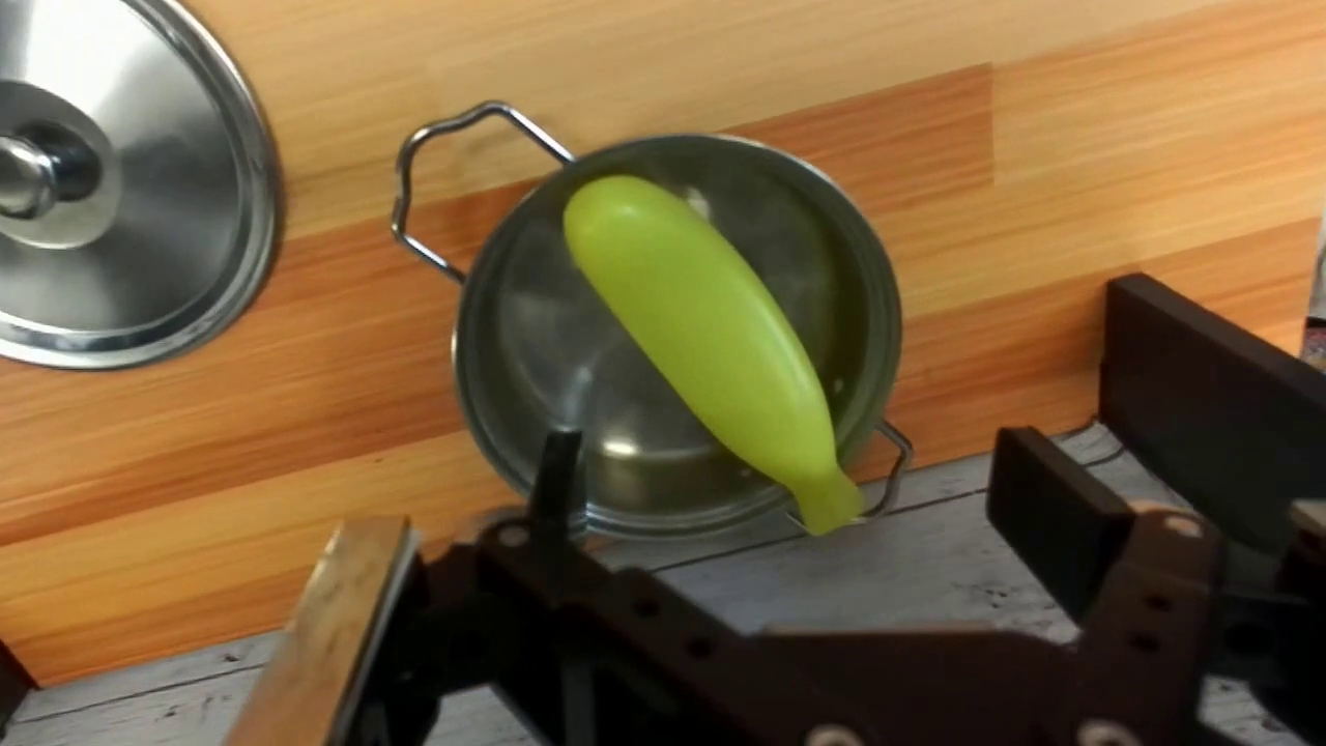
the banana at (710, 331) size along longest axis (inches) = 4
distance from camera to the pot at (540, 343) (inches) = 8
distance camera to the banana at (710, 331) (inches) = 7
